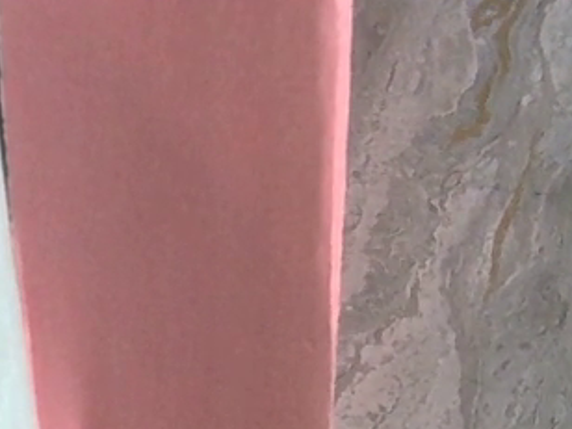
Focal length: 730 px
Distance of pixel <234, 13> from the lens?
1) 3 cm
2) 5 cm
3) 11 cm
2

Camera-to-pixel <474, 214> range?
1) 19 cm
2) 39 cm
1

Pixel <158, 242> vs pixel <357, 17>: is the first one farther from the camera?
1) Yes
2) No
2

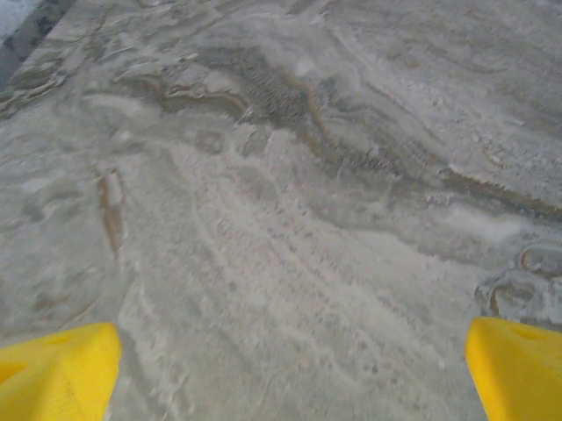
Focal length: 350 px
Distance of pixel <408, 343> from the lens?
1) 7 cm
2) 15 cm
2

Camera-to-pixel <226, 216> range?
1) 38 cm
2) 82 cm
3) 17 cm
3

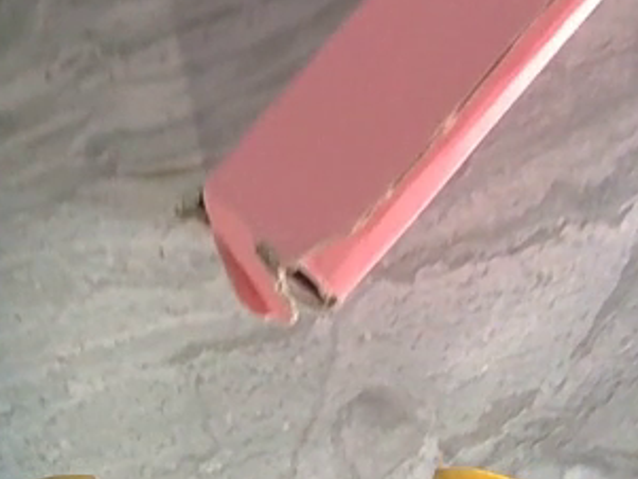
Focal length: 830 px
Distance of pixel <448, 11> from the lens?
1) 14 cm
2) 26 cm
1

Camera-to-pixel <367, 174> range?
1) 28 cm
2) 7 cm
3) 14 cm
3

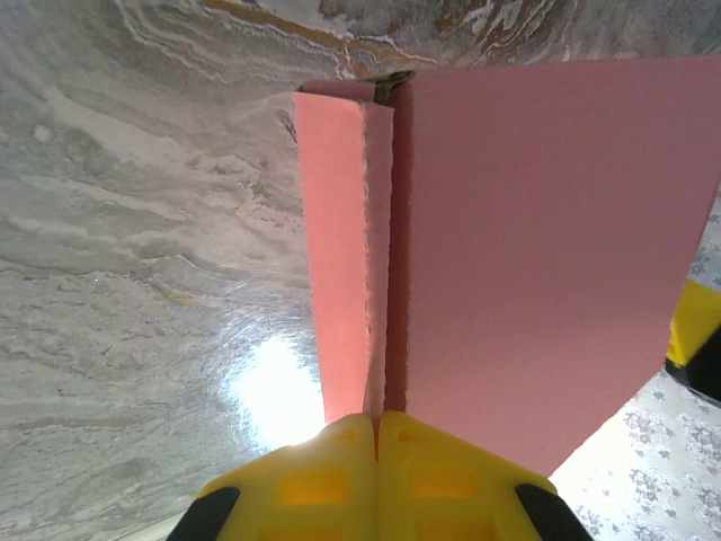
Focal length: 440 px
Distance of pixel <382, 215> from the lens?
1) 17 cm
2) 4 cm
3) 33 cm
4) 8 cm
4

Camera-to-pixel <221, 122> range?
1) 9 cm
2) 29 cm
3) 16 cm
1

